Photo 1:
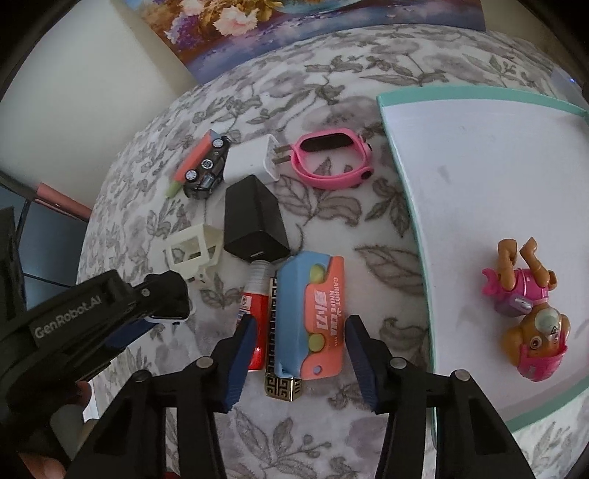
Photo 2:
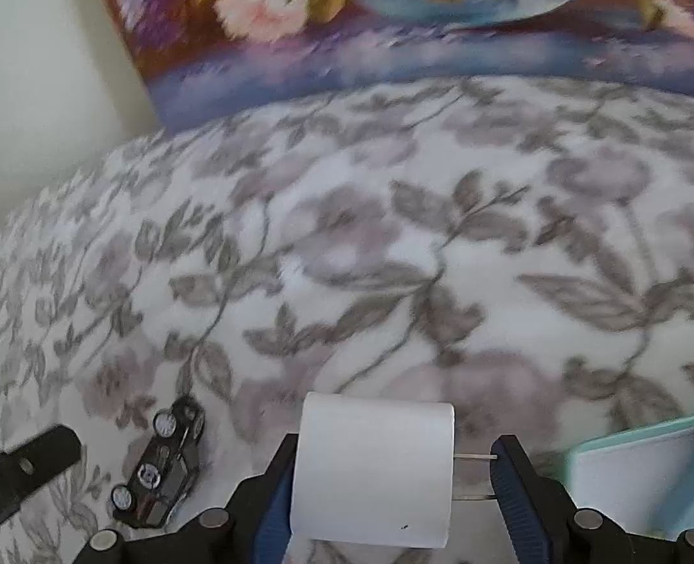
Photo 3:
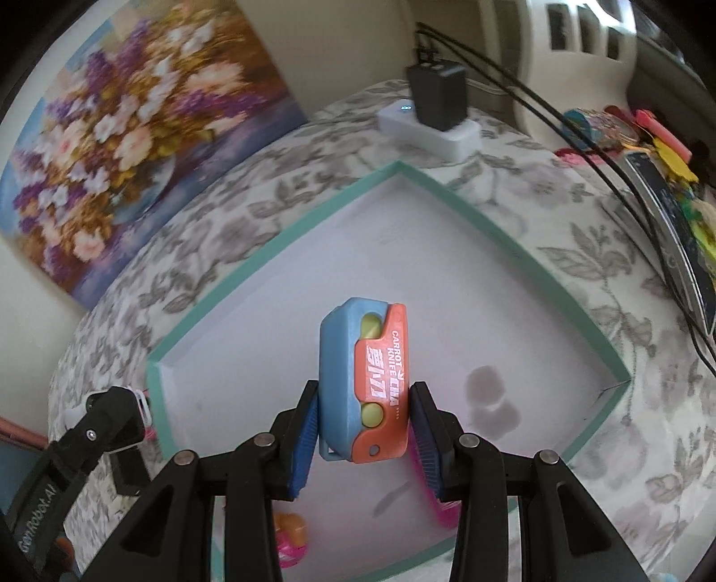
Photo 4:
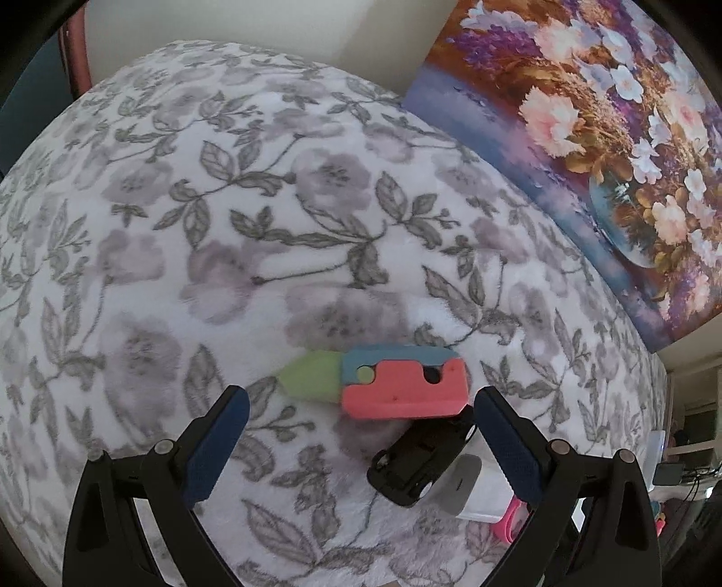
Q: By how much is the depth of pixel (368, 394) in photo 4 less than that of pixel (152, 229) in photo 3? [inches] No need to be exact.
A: 8 inches.
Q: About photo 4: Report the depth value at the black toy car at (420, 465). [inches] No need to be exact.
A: Roughly 5 inches.
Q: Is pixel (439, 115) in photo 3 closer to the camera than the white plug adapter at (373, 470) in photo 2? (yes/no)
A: No.
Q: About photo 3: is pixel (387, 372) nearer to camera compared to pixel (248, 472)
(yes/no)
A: No.
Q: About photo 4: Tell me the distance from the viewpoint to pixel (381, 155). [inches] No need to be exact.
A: Roughly 9 inches.
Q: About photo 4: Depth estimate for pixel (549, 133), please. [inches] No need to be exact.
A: Roughly 8 inches.
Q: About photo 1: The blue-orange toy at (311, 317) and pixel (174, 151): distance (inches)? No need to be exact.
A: Roughly 13 inches.
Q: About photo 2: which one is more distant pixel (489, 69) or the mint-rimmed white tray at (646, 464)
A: Pixel (489, 69).
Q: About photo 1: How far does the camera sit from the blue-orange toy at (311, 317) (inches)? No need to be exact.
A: Roughly 4 inches.
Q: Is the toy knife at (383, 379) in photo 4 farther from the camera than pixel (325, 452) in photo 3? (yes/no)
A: Yes.
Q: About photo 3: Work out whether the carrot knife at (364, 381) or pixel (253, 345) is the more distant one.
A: Pixel (253, 345).
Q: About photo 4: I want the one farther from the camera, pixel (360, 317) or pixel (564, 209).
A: Pixel (564, 209).
